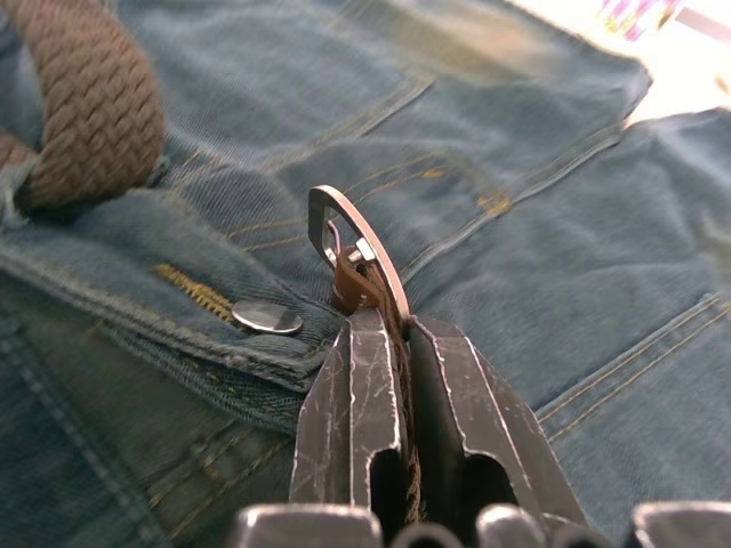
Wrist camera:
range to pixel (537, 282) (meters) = 0.17
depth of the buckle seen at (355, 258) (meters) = 0.10
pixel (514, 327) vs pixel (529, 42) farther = pixel (529, 42)
